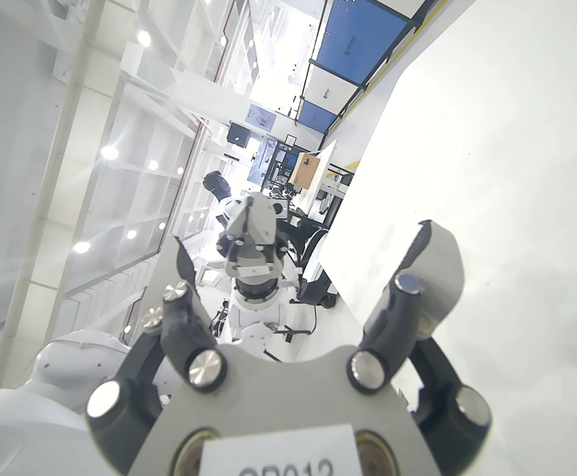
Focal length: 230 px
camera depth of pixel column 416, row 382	21 cm.
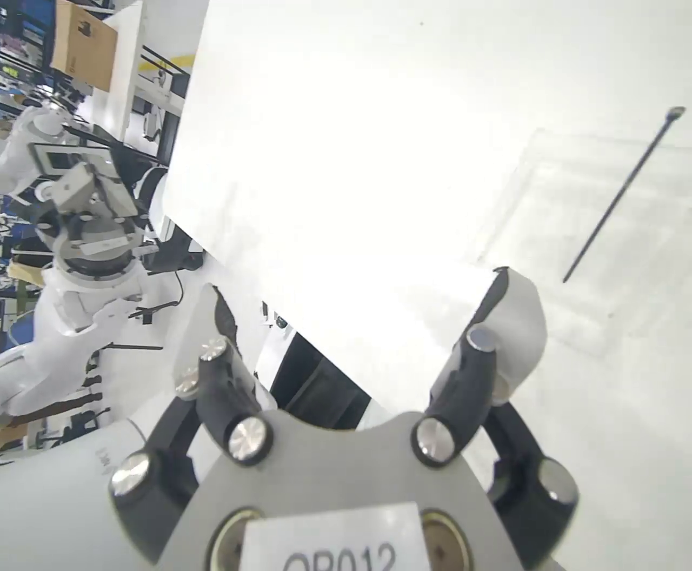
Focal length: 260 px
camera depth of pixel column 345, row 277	28 cm.
